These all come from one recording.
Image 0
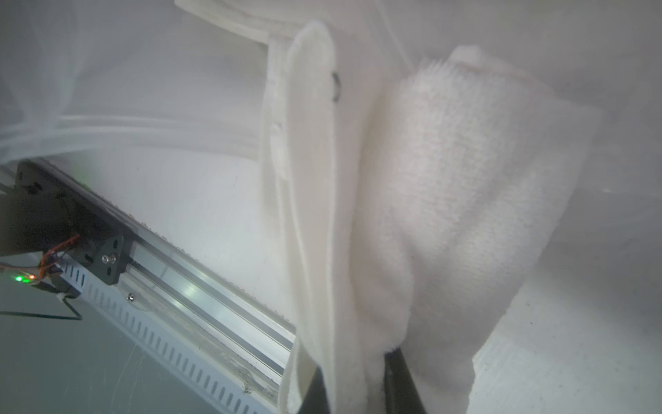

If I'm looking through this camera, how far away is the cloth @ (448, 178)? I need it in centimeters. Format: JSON {"value_cm": 6.4}
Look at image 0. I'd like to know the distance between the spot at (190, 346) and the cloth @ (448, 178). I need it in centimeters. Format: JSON {"value_cm": 31.6}
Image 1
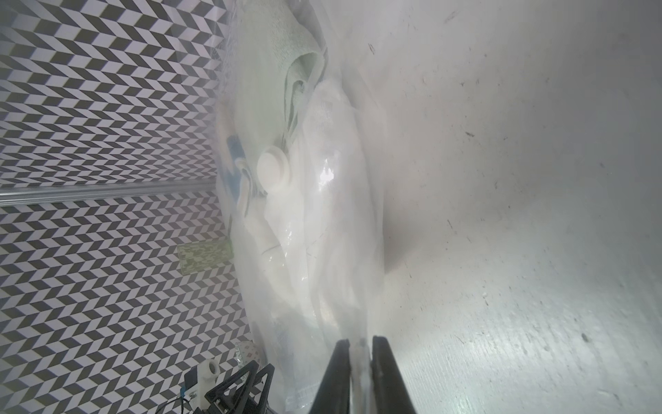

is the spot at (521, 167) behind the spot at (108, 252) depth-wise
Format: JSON {"value": false}
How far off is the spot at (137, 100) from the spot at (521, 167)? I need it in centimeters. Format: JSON {"value_cm": 66.7}
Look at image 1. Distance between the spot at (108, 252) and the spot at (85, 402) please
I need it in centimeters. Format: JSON {"value_cm": 32.4}
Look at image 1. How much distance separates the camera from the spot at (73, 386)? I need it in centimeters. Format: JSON {"value_cm": 53.2}
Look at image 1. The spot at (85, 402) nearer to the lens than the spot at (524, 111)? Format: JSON {"value": false}
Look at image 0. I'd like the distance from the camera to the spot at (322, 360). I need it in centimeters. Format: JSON {"value_cm": 6.9}
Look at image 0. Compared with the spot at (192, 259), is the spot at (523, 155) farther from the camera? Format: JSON {"value": false}
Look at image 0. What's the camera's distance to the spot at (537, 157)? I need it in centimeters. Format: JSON {"value_cm": 6.8}
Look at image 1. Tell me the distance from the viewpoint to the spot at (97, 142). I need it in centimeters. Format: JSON {"value_cm": 53.9}
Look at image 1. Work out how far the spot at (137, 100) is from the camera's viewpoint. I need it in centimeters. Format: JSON {"value_cm": 48.9}
